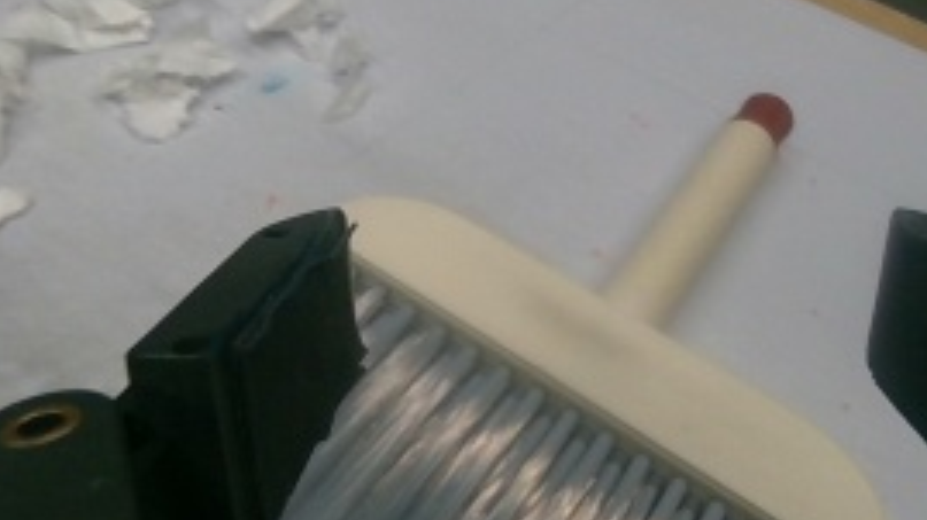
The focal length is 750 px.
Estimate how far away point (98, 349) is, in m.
0.181
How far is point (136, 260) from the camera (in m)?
0.202
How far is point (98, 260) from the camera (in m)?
0.199
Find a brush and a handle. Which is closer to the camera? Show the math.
Brush: pixel (563, 494), depth: about 15.8 cm
Handle: pixel (649, 287), depth: about 23.2 cm
Compare the depths: 15.8 < 23.2
Closer to the camera: brush
